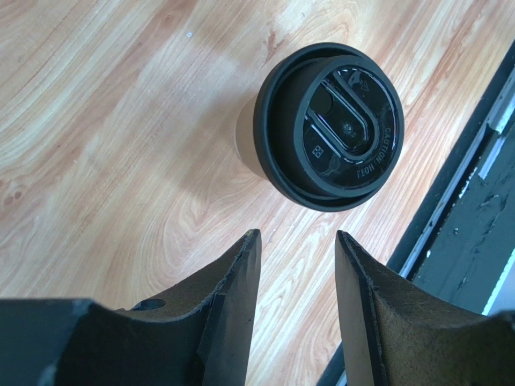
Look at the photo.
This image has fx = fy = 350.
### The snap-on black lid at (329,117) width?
8.0 centimeters

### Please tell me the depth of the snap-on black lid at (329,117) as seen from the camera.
16.6 centimeters

